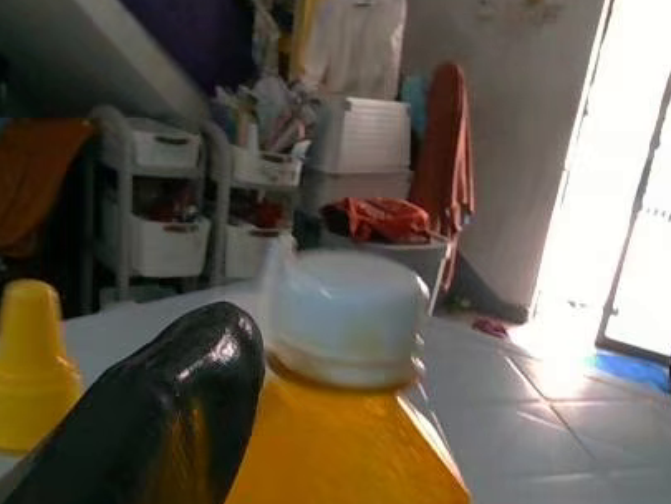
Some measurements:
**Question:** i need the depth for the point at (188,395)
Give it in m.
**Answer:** 0.074 m.

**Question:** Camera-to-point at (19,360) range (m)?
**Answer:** 0.209 m.

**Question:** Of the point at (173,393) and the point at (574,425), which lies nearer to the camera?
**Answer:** The point at (173,393).

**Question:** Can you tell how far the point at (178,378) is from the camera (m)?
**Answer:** 0.074 m.

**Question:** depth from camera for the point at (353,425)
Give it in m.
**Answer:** 0.118 m.

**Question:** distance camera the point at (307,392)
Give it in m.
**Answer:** 0.118 m.

